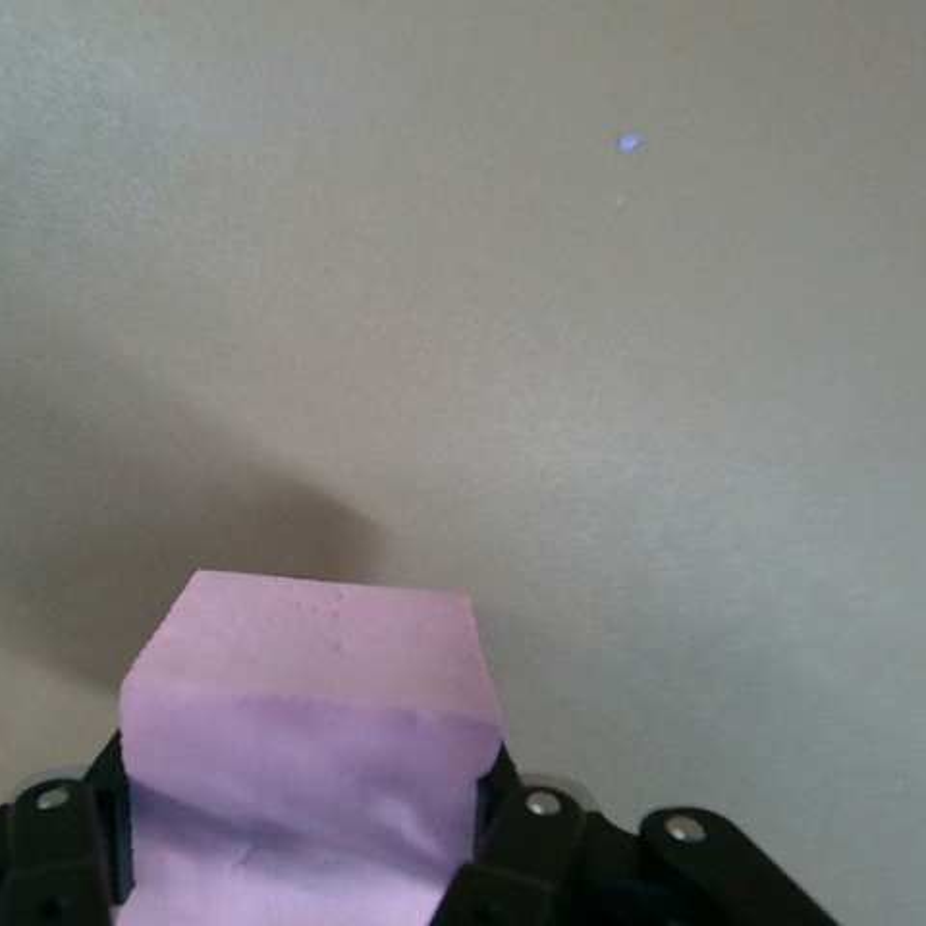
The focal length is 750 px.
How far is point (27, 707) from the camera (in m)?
0.215
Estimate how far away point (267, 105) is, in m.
0.190
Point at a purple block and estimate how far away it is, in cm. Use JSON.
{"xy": [309, 724], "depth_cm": 12.3}
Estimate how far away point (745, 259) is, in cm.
20.3
